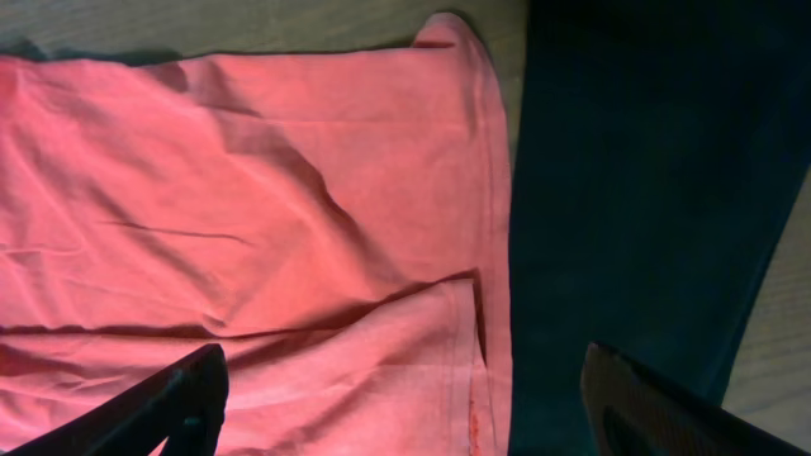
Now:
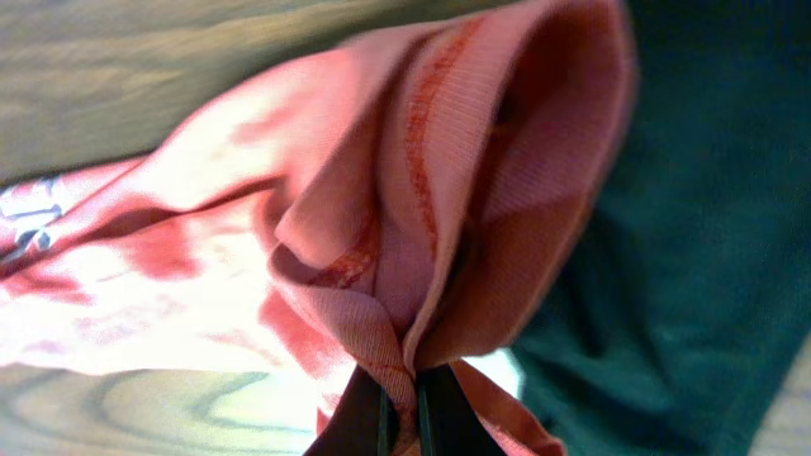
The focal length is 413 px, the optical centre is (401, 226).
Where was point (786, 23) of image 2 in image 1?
[651, 217]
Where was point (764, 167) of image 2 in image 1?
[654, 312]
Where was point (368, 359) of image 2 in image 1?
on the gripper
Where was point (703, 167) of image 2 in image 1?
[612, 310]
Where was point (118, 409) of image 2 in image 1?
out of view
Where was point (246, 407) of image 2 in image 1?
out of view
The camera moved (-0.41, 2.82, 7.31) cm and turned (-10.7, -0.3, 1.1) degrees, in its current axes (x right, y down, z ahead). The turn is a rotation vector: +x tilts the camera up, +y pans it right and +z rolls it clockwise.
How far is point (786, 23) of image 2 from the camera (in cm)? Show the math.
Same point in image 1: (651, 217)
Lens distortion: small
With the camera's turn undone = (651, 217) rotated by (10.7, 0.3, -1.1) degrees = (659, 133)
Disparity in x = 659 - 786 = -127 px
Pixels from centre = 659 - 401 = 258 px
Depth = (focal length × move right - pixels from centre × move ahead) / disparity = (413 × (-0.41) - 258 × 7.31) / (-127) = (-169.33 - 1885.98) / (-127) = -2055.31 / (-127) = 16.2 cm
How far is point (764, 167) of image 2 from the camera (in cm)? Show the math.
Same point in image 1: (654, 312)
Lens distortion: small
With the camera's turn undone = (654, 312) rotated by (10.7, 0.3, -1.1) degrees = (653, 229)
Disparity in x = 653 - 764 = -111 px
Pixels from centre = 653 - 401 = 252 px
Depth = (focal length × move right - pixels from centre × move ahead) / disparity = (413 × (-0.41) - 252 × 7.31) / (-111) = (-169.33 - 1842.12) / (-111) = -2011.45 / (-111) = 18.1 cm
